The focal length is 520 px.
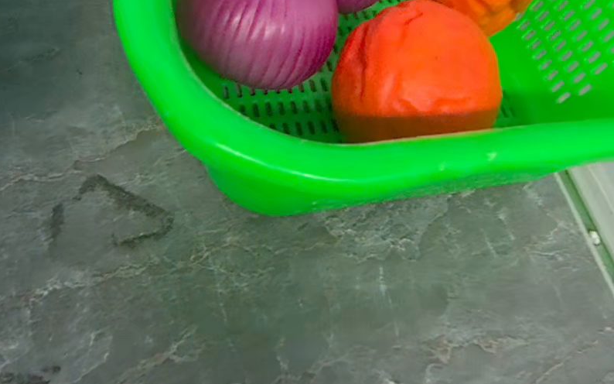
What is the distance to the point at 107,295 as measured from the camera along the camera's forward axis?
0.671ft

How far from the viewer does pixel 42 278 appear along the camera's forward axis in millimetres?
201

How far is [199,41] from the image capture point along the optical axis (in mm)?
215

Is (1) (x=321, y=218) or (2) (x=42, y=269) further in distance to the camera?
(1) (x=321, y=218)

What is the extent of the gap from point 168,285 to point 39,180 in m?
0.068

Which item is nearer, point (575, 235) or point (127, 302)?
point (127, 302)

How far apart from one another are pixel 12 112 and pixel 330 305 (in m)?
0.159

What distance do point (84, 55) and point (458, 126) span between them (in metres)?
0.176

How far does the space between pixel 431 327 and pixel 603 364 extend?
0.084 meters

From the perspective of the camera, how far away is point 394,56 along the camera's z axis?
0.690 ft

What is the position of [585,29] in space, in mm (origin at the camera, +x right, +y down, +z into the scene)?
(151, -83, 278)

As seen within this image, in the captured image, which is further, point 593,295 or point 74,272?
point 593,295

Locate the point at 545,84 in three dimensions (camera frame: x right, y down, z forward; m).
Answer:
(0.138, -0.059, 0.299)

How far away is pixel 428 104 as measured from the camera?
21.0cm

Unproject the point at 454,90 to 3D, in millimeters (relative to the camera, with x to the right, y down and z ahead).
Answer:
(60, -40, 212)

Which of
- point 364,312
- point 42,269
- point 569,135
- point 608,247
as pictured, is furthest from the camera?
point 608,247

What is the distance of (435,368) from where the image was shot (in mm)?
227

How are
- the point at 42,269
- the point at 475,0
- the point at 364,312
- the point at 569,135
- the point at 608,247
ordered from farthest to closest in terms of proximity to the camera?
the point at 608,247 > the point at 475,0 > the point at 364,312 > the point at 42,269 > the point at 569,135

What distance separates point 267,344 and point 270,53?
0.110 m

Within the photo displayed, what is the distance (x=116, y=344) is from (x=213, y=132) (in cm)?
10.4

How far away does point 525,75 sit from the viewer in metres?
0.309

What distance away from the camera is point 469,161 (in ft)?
0.499

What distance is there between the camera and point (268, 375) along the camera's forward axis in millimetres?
208
